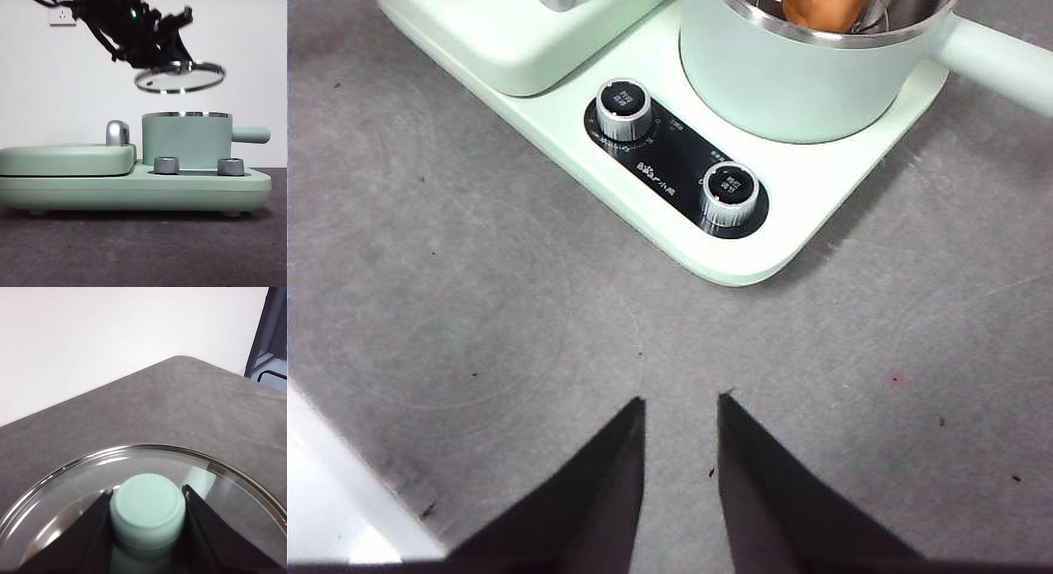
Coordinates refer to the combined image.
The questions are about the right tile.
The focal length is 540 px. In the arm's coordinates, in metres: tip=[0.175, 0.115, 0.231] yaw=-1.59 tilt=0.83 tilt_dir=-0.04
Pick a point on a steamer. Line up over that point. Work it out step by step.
Steamer: pixel (803, 77)
Going straight down, the gripper lands at: (670, 498)
Gap right in the picture ≈ 0.068 m
Gap up in the picture ≈ 0.204 m
Picture right, in the arm's axes = (cos(yaw), sin(yaw)) = (cos(-1.59), sin(-1.59)) = (-0.019, -1.000)
Picture up, in the arm's axes = (-sin(yaw), cos(yaw)) = (1.000, -0.019)
Move = gap right × picture right + gap up × picture up = 0.068 × (-0.019, -1.000) + 0.204 × (1.000, -0.019) = (0.203, -0.072) m
New position = tip + move = (0.175, 0.115) + (0.203, -0.072) = (0.378, 0.043) m
Distance to move = √(0.203² + (-0.072)²) = 0.215 m
Lined up before moving (within 0.02 m)? 0.215 ≥ 0.02, so no
